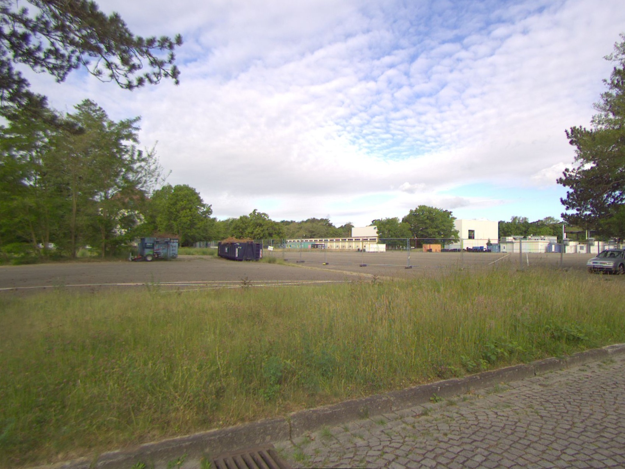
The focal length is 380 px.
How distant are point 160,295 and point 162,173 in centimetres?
2291

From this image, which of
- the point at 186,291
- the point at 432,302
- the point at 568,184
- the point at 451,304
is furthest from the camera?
the point at 568,184

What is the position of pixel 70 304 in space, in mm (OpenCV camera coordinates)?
(-4210, 1174, 7023)

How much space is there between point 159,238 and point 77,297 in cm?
2395

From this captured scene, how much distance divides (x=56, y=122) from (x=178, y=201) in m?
67.1

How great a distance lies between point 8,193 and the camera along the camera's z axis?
2783 cm

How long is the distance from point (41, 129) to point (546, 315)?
2891cm

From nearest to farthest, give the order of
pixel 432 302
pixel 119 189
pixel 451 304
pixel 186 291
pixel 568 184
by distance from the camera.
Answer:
pixel 432 302 < pixel 451 304 < pixel 186 291 < pixel 119 189 < pixel 568 184

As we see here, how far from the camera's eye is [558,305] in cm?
638

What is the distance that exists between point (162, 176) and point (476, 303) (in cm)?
2769

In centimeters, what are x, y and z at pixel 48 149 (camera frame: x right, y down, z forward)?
(-1596, -495, 2455)

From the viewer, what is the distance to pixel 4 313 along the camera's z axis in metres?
6.37

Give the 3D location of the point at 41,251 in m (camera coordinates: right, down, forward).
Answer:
(-16.44, 0.99, 24.70)

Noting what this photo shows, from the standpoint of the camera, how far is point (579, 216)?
2636cm

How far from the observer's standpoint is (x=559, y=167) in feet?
87.9

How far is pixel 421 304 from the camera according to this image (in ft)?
20.8

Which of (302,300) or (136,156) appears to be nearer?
(302,300)

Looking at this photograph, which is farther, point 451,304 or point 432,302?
point 451,304

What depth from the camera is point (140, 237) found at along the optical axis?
3325 cm

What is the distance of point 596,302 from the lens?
7.10m

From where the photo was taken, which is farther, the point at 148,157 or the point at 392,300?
the point at 148,157

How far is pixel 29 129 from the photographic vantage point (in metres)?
27.0

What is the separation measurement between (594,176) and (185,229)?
66.7m
